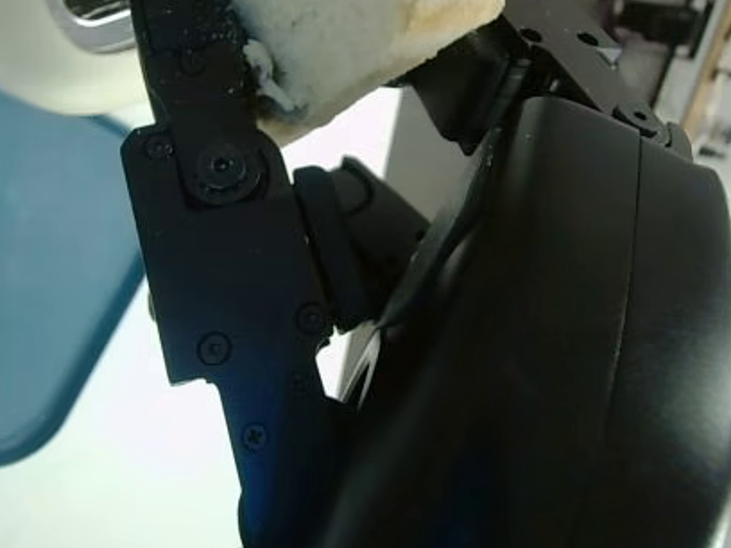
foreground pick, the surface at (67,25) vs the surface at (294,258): The surface at (294,258)
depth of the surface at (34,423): 0.381 m
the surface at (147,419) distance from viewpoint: 0.463 m
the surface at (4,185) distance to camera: 0.298 m
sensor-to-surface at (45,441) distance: 0.389 m
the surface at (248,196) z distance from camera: 0.075 m
